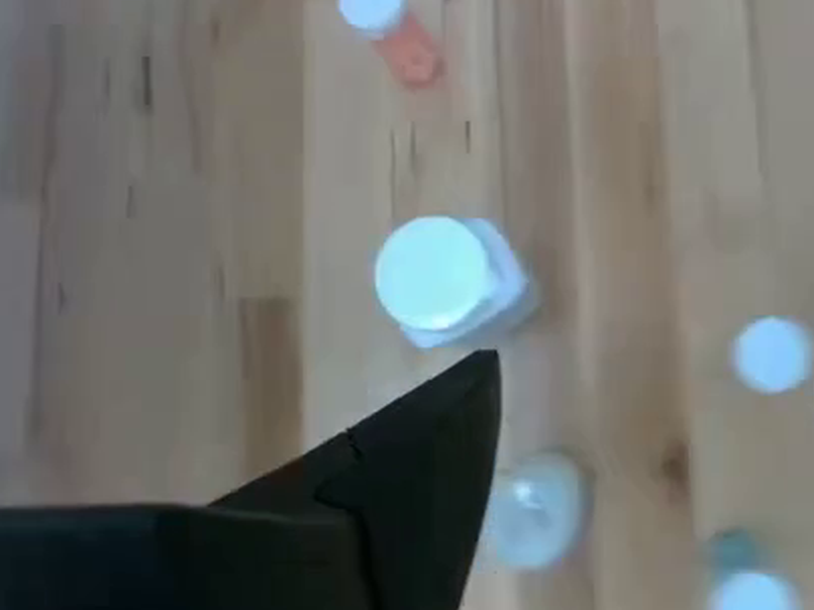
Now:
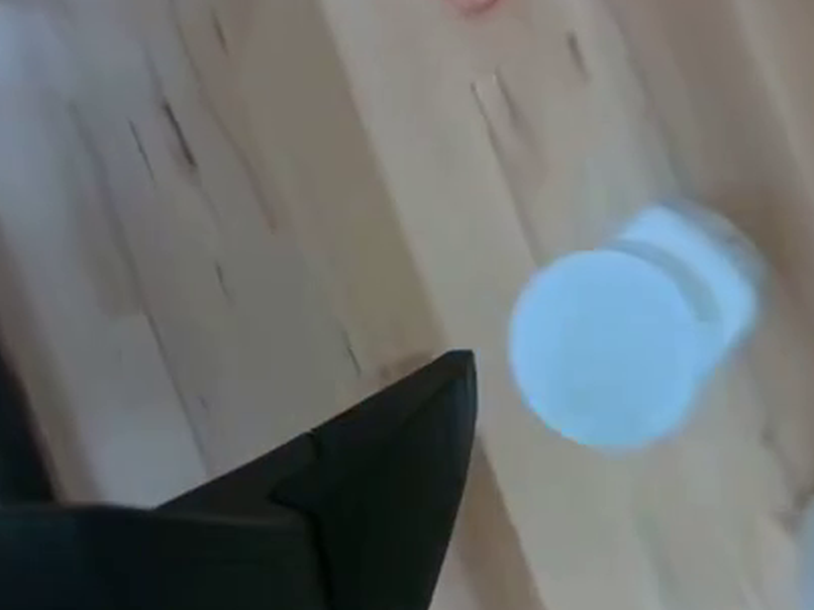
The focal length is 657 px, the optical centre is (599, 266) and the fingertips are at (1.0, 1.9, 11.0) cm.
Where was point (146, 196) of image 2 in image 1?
[93, 115]
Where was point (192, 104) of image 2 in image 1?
[170, 66]
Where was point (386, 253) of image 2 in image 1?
[283, 215]
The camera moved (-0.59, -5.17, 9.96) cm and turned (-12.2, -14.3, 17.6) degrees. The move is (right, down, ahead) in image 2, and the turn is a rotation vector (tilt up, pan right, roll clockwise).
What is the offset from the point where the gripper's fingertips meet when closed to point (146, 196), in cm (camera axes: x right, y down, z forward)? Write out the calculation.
In image 1: (93, 115)
Lens distortion: small
Corrected for the turn = (93, 115) rotated by (12.2, 14.3, -17.6) degrees = (261, 120)
Disparity in x = 261 − 146 = 115 px
Pixels from centre = 261 − 599 = -338 px
Depth = (focal length × move right − pixels from centre × move ahead) / disparity = (657 × (-0.59) − (-338) × 9.96) / 115 = (-387.63 − (-3366.48)) / 115 = 2978.85 / 115 = 25.9 cm
Right of the camera ≈ -18.1 cm
Down from the camera ≈ -2.8 cm
Offset = (right, down, depth) − fingertips = (-18.1, -2.8, 25.9) − (1.0, 1.9, 11.0) = (-19.1, -4.7, 14.9) cm
Between the fingers? no
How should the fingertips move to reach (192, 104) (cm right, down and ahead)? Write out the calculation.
In image 1: (170, 66)
Lens distortion: small
Corrected for the turn = (170, 66) rotated by (12.2, 14.3, -17.6) degrees = (298, 52)
Disparity in x = 298 − 192 = 106 px
Pixels from centre = 298 − 599 = -301 px
Depth = (focal length × move right − pixels from centre × move ahead) / disparity = (657 × (-0.59) − (-301) × 9.96) / 106 = (-387.63 − (-2997.96)) / 106 = 2610.33 / 106 = 24.6 cm
Right of the camera ≈ -15.4 cm
Down from the camera ≈ -6.2 cm
Offset = (right, down, depth) − fingertips = (-15.4, -6.2, 24.6) − (1.0, 1.9, 11.0) = (-16.4, -8.1, 13.6) cm
Between the fingers? no
